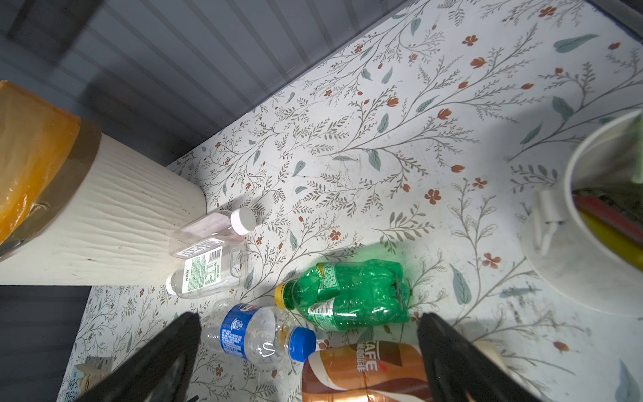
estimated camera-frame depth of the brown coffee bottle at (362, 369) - 0.190 metres
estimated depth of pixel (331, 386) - 0.190 metres
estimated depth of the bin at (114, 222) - 0.335 metres
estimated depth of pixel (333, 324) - 0.229 metres
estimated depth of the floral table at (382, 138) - 0.322 metres
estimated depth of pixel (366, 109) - 0.355 metres
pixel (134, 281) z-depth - 0.389 metres
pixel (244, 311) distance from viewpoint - 0.283 metres
